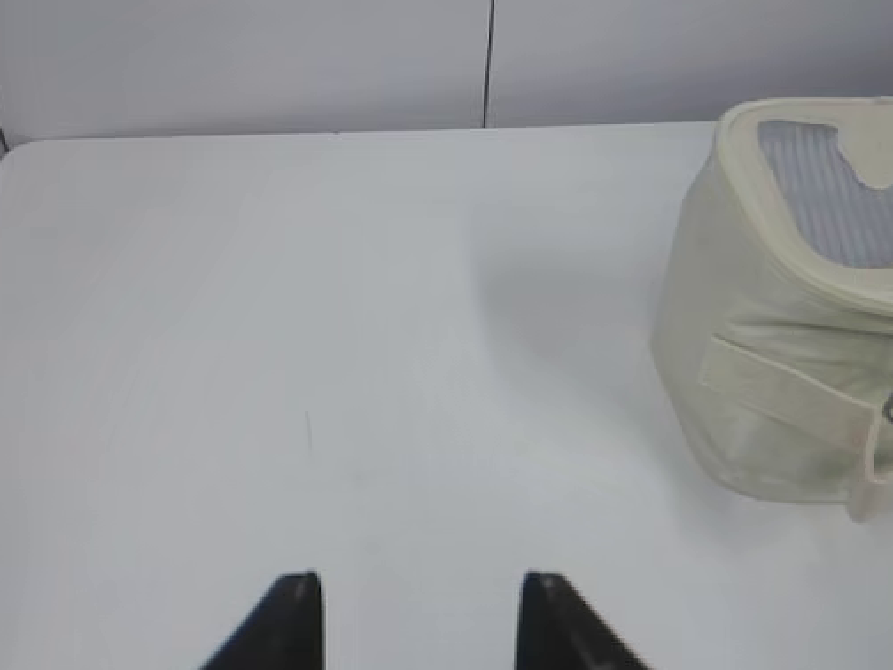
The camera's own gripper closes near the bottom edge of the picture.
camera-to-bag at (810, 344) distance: 370 mm
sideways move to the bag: Right 169 mm
